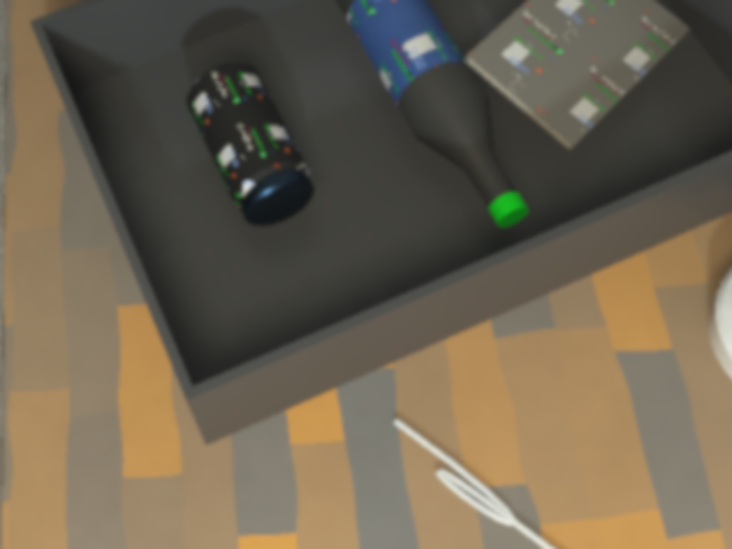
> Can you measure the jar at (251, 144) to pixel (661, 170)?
38.1 centimeters
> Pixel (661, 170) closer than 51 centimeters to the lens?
no
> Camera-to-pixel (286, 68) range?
118.9 centimeters
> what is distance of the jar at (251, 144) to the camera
106.6 centimeters
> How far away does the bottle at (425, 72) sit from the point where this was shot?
109.7 centimeters
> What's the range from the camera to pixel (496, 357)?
106.6 centimeters
